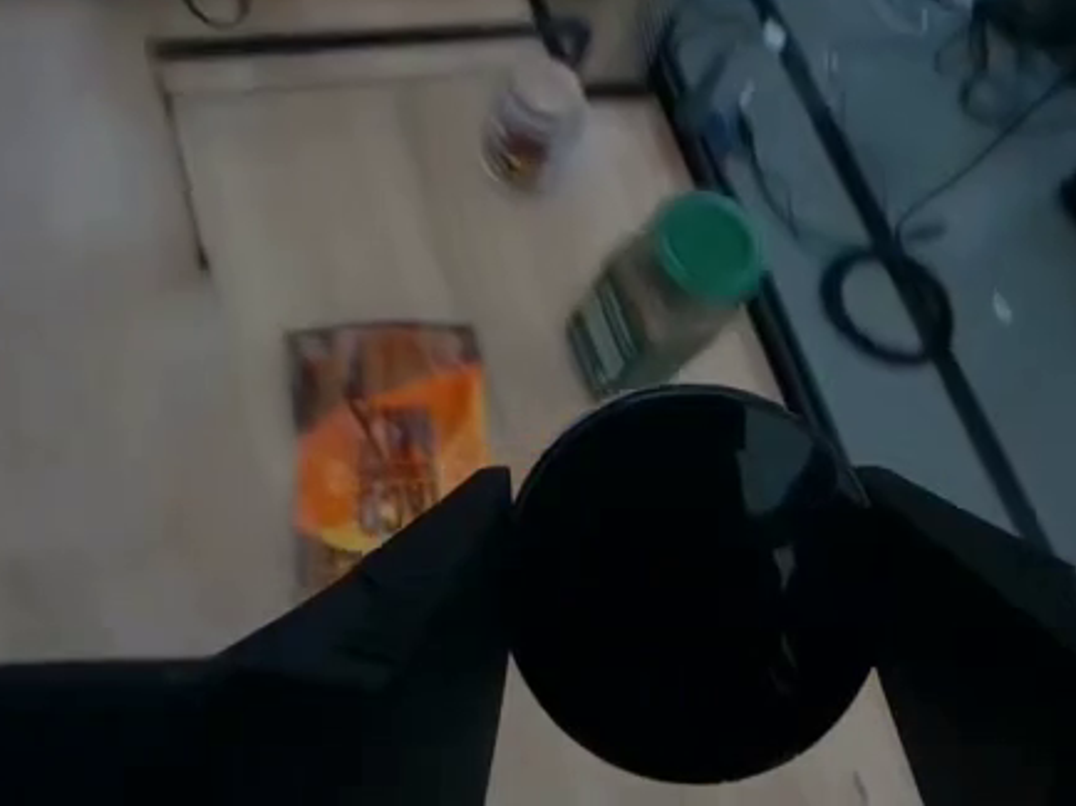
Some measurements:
Question: Wider than 0.09 meters? I mean the green jar. Return a boolean.
Answer: False

